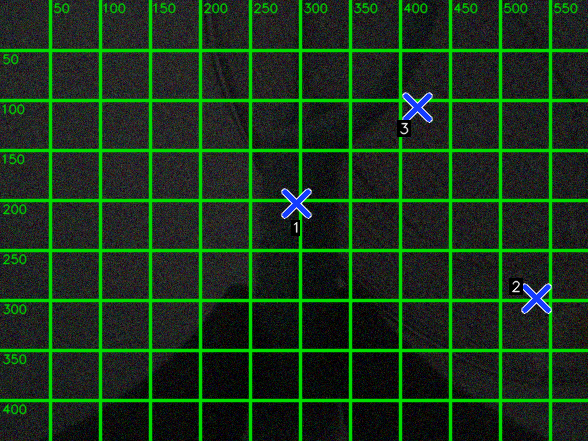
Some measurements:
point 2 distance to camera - 11.3 in
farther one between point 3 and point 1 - Point 3
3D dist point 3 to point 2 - 5.6 in
